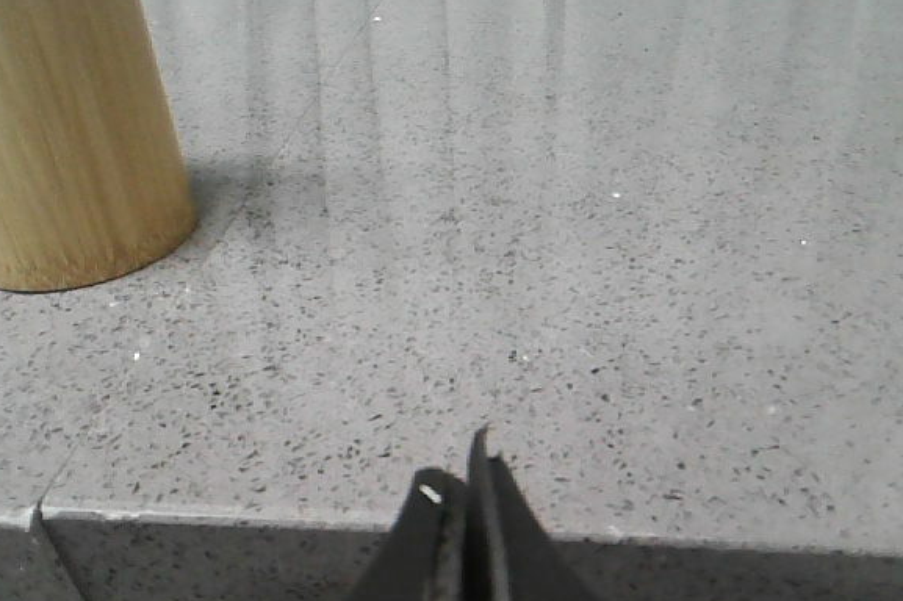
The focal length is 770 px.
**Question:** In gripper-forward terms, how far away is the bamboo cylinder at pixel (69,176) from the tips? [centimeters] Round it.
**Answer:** around 15 centimeters

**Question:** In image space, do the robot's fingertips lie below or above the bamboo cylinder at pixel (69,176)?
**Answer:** below

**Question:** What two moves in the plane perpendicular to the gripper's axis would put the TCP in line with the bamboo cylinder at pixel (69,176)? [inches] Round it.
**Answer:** left by 5 inches; up by 1 inch

